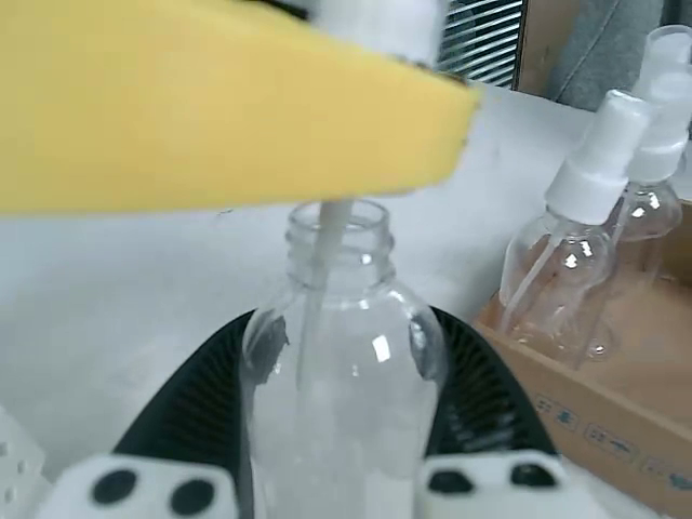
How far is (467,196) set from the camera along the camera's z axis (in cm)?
44.4

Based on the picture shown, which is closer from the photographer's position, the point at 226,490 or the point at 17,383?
the point at 226,490

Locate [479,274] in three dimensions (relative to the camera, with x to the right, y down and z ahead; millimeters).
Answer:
(92, 11, 360)

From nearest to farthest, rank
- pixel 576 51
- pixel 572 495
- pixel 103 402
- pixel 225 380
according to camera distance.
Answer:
1. pixel 572 495
2. pixel 225 380
3. pixel 103 402
4. pixel 576 51

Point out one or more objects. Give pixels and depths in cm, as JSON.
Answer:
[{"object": "bottle", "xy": [325, 415], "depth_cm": 10.6}]

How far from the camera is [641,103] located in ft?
0.54

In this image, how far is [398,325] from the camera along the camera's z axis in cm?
10.5

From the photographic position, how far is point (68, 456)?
24.6 cm

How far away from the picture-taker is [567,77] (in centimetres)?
51.6

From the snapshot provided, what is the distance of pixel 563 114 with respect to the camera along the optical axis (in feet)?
1.88

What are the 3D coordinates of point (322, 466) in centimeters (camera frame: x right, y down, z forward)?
(-0.7, 4.6, 11.0)

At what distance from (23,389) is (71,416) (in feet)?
0.14

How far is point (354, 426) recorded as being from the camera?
0.11 meters

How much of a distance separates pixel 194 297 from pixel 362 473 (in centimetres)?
25.9

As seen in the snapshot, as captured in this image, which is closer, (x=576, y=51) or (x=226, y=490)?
(x=226, y=490)

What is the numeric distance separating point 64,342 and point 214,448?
10.76 inches

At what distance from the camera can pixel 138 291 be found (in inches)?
13.64

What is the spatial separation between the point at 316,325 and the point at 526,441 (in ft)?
0.15
